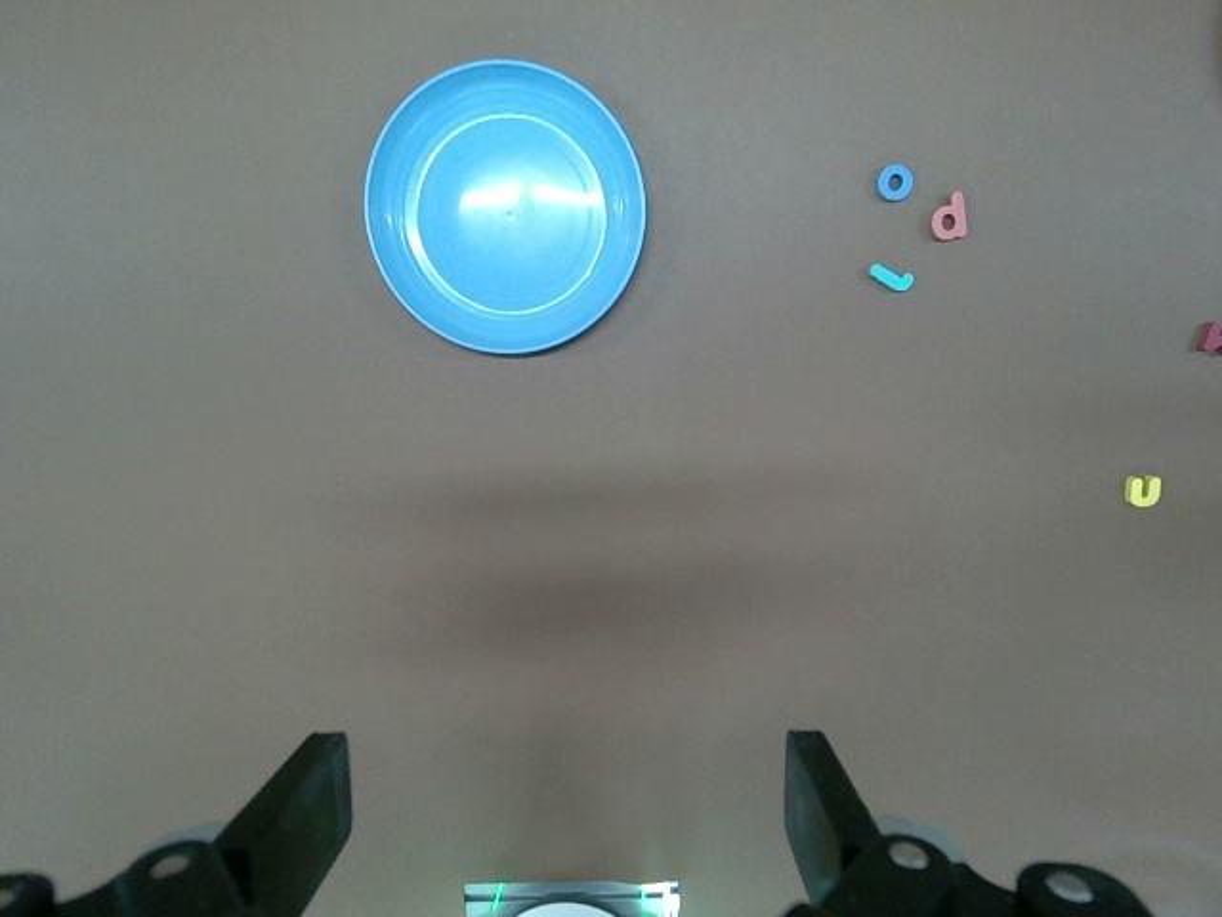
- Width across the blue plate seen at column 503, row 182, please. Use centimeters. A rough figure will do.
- 20 cm
